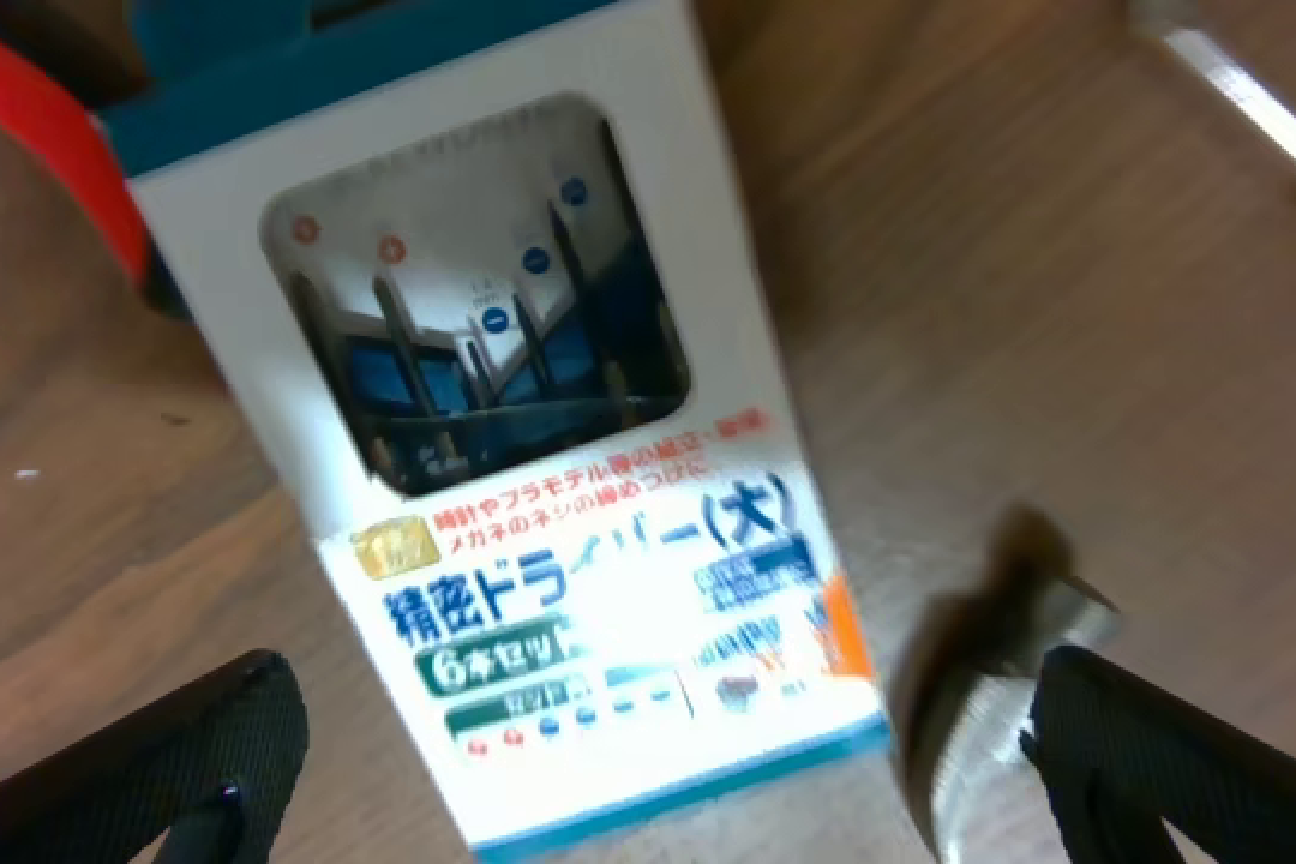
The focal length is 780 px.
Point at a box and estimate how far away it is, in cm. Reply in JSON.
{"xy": [433, 181], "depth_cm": 11.6}
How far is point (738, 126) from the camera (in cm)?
12.4
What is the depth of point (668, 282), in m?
0.106
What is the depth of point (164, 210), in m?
0.100
